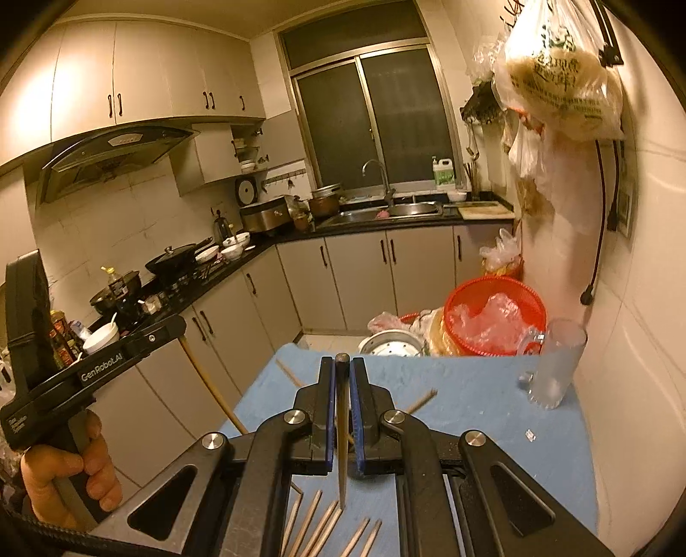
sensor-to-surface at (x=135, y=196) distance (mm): 1150
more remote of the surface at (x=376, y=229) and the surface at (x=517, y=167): surface at (x=376, y=229)
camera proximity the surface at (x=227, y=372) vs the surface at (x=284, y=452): surface at (x=284, y=452)
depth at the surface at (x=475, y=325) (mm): 651
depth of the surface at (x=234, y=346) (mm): 1310
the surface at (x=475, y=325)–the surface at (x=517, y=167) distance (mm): 538
